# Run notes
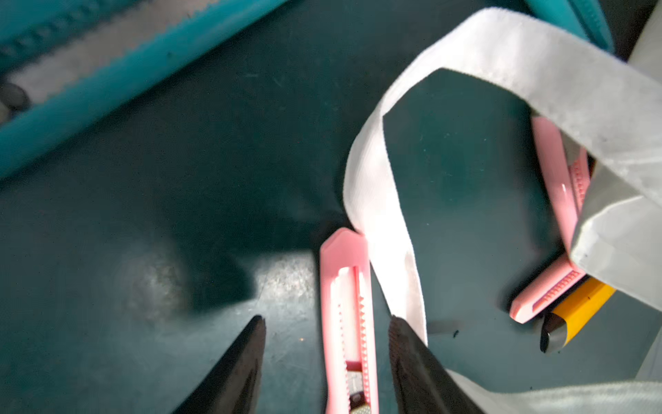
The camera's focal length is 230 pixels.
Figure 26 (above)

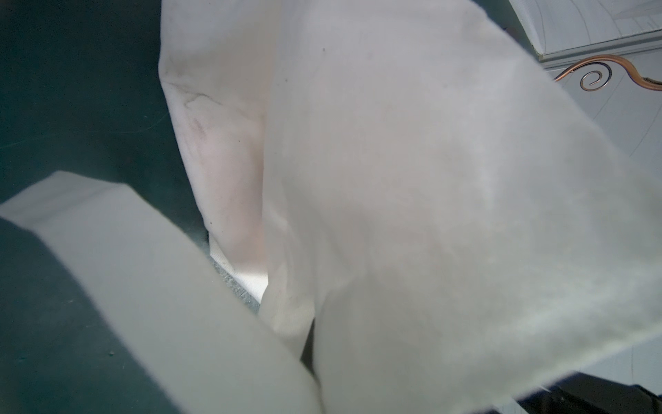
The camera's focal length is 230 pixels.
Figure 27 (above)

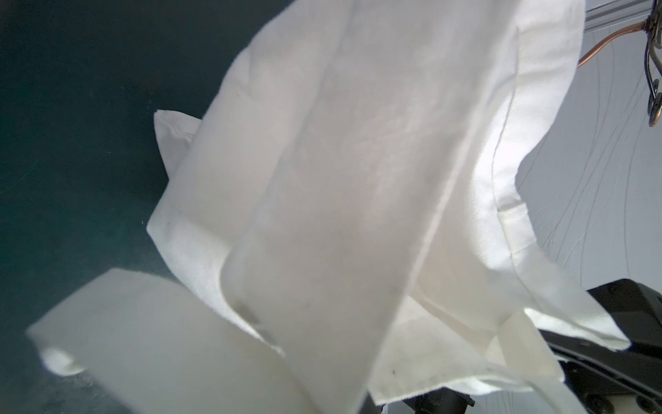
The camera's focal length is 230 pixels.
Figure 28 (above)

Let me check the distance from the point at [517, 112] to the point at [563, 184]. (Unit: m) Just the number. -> 0.64
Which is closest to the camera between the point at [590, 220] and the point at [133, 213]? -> point at [133, 213]
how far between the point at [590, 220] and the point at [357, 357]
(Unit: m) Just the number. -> 0.72
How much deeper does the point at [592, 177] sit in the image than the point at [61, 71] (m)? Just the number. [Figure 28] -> 0.33
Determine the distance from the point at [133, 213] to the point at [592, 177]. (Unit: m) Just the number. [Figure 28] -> 0.81
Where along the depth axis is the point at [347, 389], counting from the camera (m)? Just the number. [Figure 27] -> 0.06
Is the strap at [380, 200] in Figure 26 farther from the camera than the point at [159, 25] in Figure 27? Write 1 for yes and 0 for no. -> 0
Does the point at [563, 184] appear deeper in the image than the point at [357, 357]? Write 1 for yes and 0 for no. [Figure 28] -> 1
